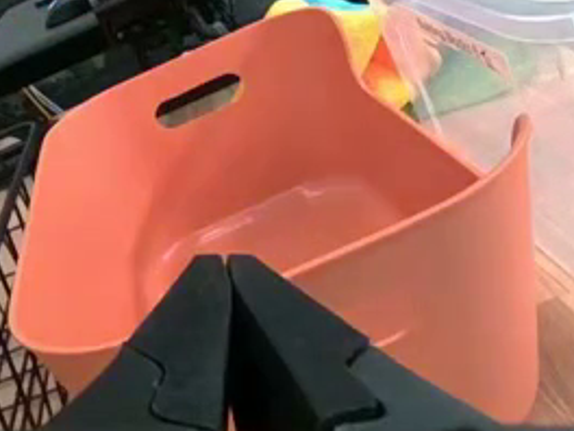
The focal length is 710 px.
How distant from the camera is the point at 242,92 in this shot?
455mm

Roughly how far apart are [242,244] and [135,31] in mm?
320

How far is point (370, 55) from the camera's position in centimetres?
47.2

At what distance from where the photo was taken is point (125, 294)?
409 millimetres

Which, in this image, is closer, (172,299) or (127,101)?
(172,299)

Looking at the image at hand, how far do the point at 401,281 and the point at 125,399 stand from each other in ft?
0.56

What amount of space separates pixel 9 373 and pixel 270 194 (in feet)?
0.67

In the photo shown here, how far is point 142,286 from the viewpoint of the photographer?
0.44 m

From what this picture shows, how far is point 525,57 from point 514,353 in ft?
0.34

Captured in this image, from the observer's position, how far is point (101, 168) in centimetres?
43.1

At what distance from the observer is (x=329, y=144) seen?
465mm

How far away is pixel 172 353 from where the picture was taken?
0.237 feet

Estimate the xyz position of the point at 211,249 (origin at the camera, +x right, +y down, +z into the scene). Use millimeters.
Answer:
(-51, 22, 467)

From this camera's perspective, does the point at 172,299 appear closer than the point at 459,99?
Yes

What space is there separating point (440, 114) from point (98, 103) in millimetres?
204

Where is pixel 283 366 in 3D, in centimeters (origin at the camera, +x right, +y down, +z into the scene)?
(-0.1, 1.5, 7.3)

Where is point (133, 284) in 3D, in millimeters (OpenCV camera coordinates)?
(-95, 42, 428)

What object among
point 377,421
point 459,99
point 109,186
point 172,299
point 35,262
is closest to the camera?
point 377,421

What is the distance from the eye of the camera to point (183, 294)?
0.292ft

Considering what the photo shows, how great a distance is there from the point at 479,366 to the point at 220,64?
260mm

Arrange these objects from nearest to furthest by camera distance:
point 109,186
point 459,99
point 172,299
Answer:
point 172,299 → point 459,99 → point 109,186

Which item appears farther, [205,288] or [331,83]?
[331,83]

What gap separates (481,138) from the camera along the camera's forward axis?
34.9 cm
